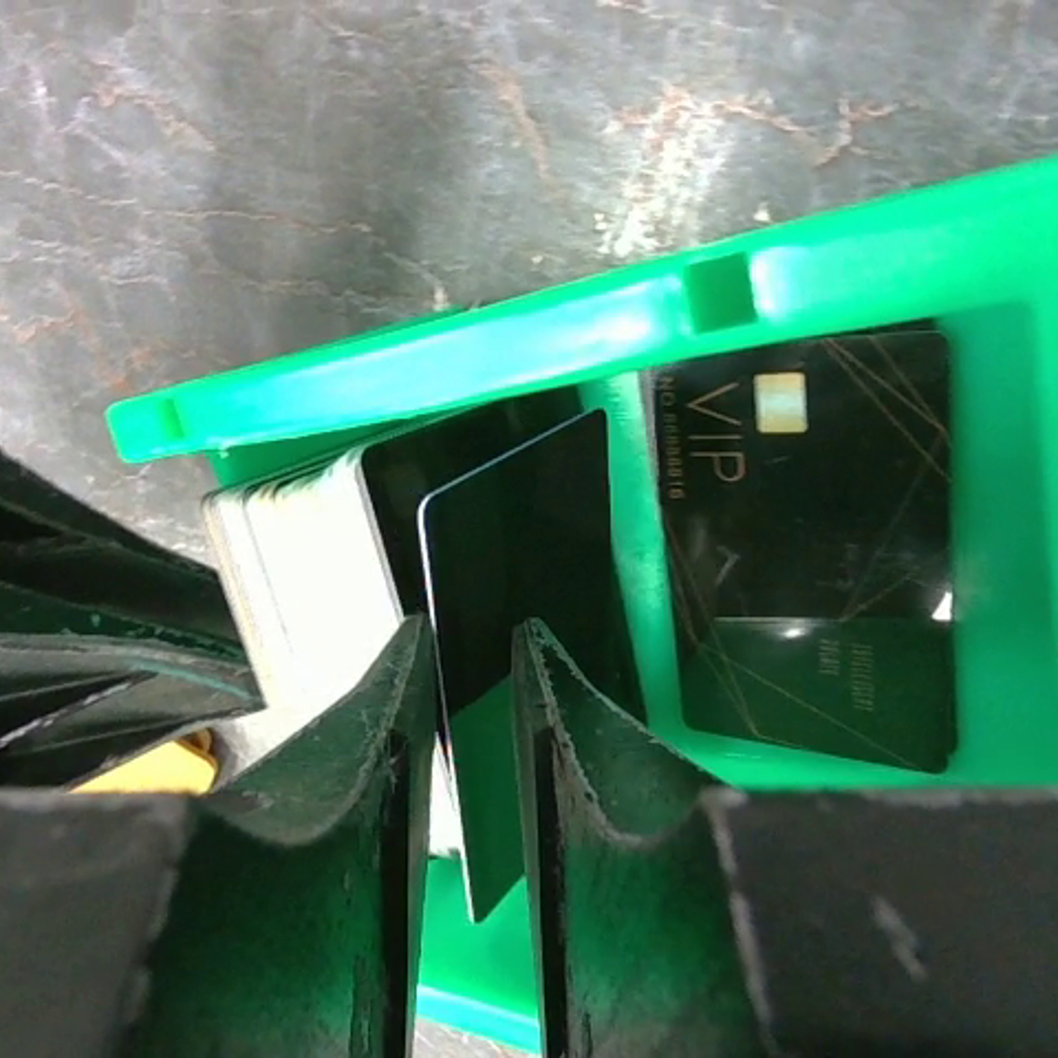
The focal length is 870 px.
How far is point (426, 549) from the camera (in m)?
0.138
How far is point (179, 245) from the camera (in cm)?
23.3
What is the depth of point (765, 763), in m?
0.186
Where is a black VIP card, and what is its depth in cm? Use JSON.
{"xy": [803, 450], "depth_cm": 15.7}
